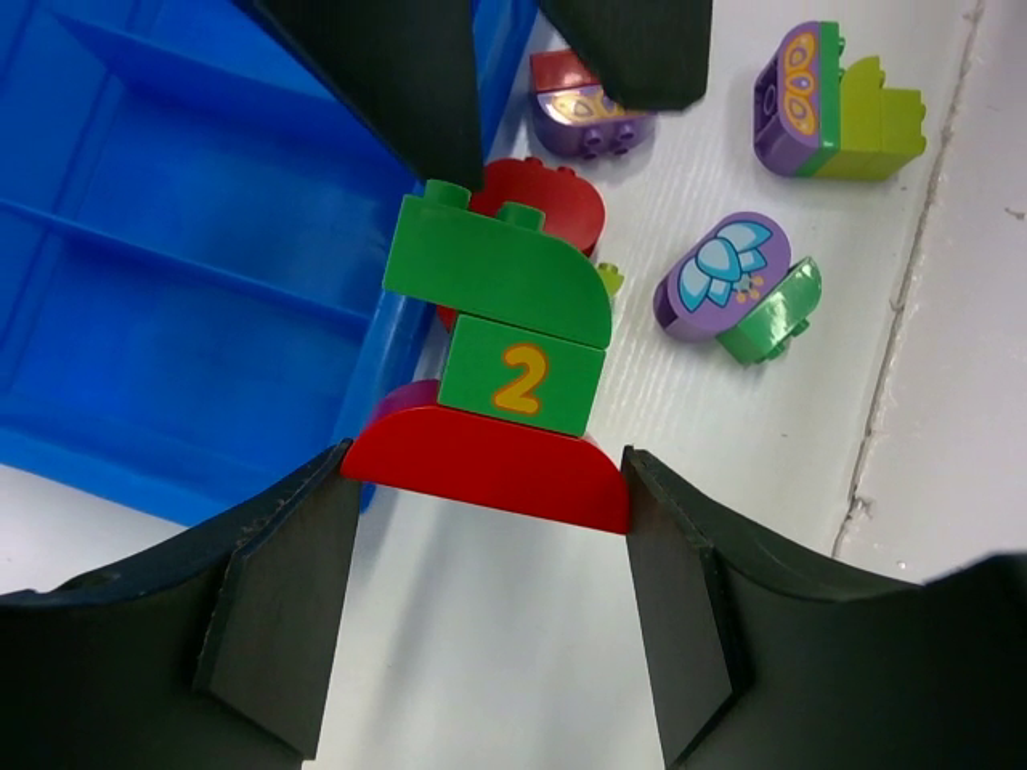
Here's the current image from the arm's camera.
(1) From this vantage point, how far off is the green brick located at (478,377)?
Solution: 5.0 inches
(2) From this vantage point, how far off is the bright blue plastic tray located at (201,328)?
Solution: 12.0 inches
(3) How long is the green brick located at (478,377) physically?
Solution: 1.2 inches
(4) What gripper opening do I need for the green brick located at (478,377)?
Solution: 0.7 inches
